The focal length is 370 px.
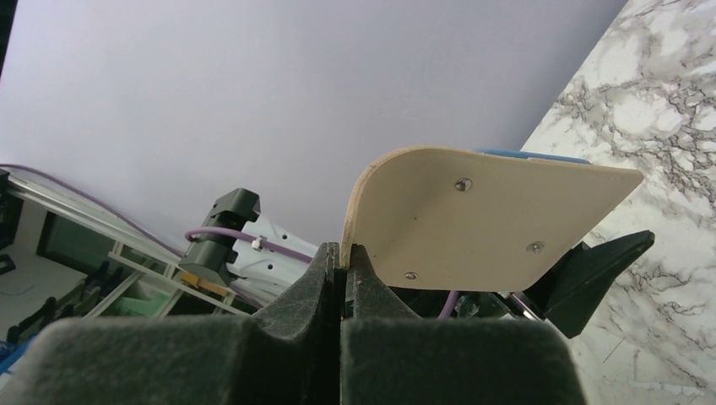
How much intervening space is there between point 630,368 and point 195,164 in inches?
29.27

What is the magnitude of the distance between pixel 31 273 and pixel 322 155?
9.479 ft

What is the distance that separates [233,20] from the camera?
2.109ft

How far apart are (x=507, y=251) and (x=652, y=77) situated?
17.11 inches

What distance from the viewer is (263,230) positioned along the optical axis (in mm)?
374

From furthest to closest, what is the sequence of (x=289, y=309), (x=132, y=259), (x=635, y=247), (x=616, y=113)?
(x=132, y=259), (x=616, y=113), (x=635, y=247), (x=289, y=309)

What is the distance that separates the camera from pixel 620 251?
0.636 feet

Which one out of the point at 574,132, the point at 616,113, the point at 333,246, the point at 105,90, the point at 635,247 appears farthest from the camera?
the point at 105,90

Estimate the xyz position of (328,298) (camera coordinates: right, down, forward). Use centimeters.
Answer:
(-0.7, 2.2, 8.8)

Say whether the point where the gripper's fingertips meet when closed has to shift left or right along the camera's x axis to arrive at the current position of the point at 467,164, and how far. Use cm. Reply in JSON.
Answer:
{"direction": "right", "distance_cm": 4.4}

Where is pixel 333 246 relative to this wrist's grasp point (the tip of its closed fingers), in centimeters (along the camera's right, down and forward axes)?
(-0.5, -0.3, -1.2)

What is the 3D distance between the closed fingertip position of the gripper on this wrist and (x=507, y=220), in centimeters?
7.2

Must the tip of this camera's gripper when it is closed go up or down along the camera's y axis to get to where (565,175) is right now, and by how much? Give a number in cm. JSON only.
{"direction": "up", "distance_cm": 3.1}

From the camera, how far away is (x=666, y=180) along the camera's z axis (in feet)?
1.20

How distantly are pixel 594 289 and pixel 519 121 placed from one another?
1.832 ft

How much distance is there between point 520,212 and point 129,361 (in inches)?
6.11

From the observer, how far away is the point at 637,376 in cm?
30.6

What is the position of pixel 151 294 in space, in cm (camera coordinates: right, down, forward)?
(-143.9, 61.8, 250.7)

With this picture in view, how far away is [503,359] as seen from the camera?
3.1 cm

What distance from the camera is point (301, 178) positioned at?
0.75 metres

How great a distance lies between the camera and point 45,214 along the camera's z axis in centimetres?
268.4

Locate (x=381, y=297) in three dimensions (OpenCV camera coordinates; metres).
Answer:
(0.005, 0.022, 0.088)

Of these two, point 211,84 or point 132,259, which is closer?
point 211,84

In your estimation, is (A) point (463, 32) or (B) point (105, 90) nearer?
(A) point (463, 32)

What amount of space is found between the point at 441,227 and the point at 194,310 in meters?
2.86

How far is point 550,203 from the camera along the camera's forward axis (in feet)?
0.51

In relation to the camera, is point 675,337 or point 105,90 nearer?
point 675,337
